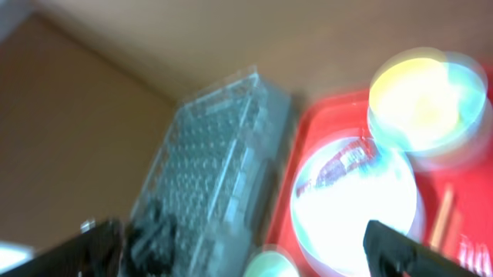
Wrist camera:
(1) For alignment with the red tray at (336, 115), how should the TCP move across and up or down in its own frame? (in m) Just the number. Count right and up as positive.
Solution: (0.172, -0.086)
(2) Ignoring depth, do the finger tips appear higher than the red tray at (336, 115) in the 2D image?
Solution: no
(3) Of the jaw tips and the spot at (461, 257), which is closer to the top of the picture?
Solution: the jaw tips
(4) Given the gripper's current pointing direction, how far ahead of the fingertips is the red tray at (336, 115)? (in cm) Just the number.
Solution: 37.8
